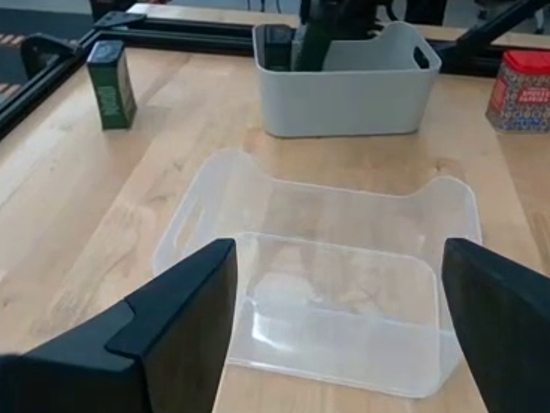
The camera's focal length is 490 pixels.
Distance from the claw tips to the grey bin at column 359, row 98 is estimated at 16.3 inches.
